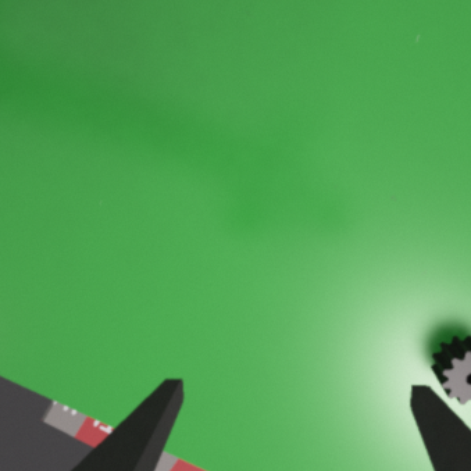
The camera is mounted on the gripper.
gripper has to go left to reach the gear seen at <463, 363>?
a. No b. Yes
Answer:
a.
Calculate the end-effector-frame translation, excluding approach, that aligns the gripper with the point at <307, 93>.
a. 0.4cm to the right, then 8.3cm up b. 0.4cm to the right, then 8.3cm down
Answer:
a.
By how much should the gripper move forward to bring its tips level with the gear seen at <463, 363>?
a. 7.7cm b. 12.9cm c. 2.7cm d. 4.6cm
Answer:
a.
From the wrist camera view, how far is the point at <388, 335> from the fingertips?
a. 6.4cm b. 10.7cm
Answer:
b.
What is the depth gap between the gripper fingertips and the point at <309, 363>, along the approach direction only?
a. 9.1cm b. 17.4cm c. 4.8cm
Answer:
a.
Sideways move to line up with the point at <309, 363>, please.
Answer:
0.6cm to the right
